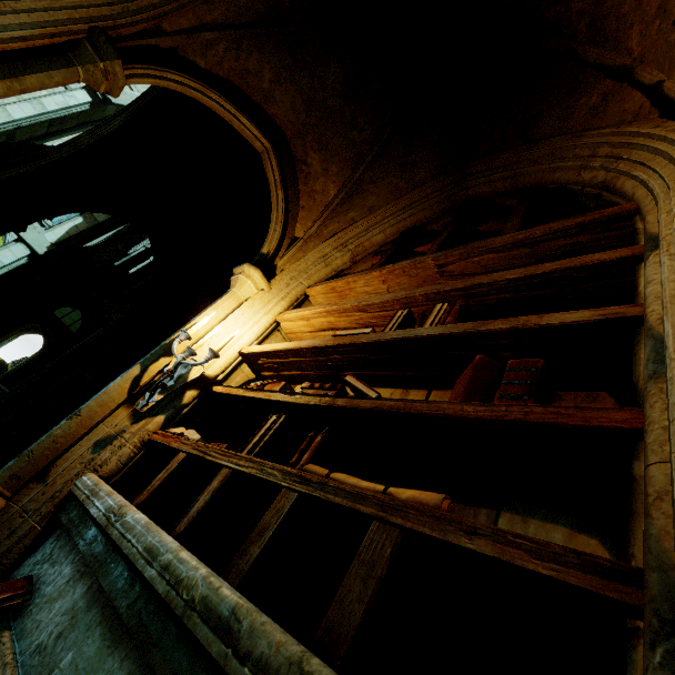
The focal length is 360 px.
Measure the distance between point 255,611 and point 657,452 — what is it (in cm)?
127

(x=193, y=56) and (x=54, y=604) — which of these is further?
(x=193, y=56)

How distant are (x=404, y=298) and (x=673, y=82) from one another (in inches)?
84.4

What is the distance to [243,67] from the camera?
4165 mm

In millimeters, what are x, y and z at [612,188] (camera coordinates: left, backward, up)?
(-1916, -2460, 1043)

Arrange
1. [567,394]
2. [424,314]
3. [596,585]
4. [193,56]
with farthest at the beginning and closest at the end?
[193,56] > [424,314] > [567,394] > [596,585]

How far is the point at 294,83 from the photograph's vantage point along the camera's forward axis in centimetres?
451

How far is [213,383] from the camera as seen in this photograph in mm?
3203

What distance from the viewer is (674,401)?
99cm

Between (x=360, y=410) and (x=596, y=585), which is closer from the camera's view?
(x=596, y=585)

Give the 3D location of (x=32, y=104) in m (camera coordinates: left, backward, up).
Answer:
(11.76, -13.71, 8.98)

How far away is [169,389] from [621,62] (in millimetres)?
4480

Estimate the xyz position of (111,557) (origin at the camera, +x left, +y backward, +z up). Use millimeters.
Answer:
(1131, -1791, -1102)

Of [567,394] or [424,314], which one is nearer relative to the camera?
[567,394]

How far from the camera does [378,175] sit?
4.77m

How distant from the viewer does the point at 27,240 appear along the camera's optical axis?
42.2ft

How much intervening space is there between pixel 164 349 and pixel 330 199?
2920 millimetres

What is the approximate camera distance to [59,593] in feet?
6.28

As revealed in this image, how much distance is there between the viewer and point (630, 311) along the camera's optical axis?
1485mm

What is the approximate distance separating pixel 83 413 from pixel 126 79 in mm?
3008

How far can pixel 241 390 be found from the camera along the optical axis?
2.79m

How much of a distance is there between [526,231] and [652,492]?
83.0 inches

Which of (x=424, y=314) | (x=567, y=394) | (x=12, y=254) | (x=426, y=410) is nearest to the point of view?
(x=426, y=410)
